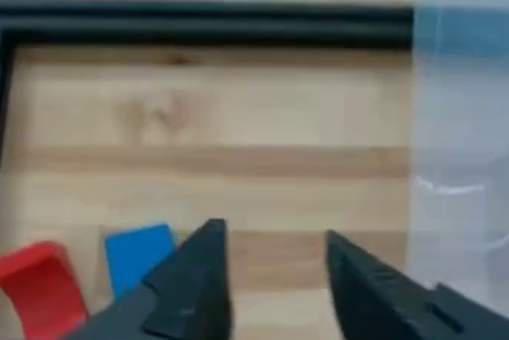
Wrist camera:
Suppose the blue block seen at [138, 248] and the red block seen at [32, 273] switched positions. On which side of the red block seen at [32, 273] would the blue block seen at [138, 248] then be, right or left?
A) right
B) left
B

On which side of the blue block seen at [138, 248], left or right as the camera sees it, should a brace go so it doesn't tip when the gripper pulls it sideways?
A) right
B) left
A

